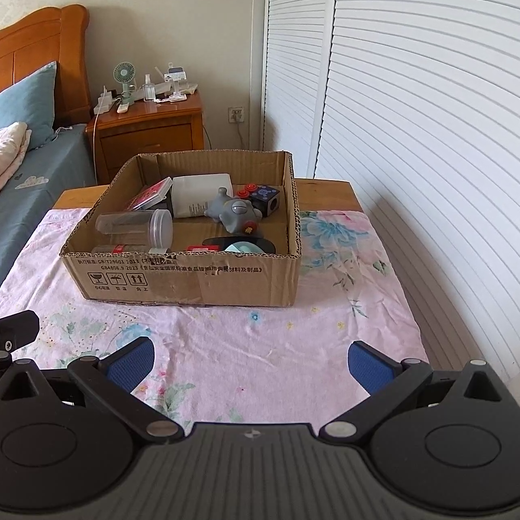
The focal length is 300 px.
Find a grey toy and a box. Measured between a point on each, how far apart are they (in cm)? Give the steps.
Grey toy: pixel (238, 216), depth ≈ 33.8 cm
Box: pixel (186, 278), depth ≈ 29.2 cm
Difference in the image plane ≈ 8.4 cm
Depth difference = 33.8 - 29.2 = 4.6 cm
Total distance = sqrt(difference in the image plane^2 + depth difference^2) = sqrt(8.4^2 + 4.6^2) = 9.6 cm
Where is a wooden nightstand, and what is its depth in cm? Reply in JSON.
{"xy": [151, 128], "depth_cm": 103.9}
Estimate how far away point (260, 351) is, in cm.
29.1
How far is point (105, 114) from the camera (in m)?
1.05
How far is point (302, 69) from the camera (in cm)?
83.5
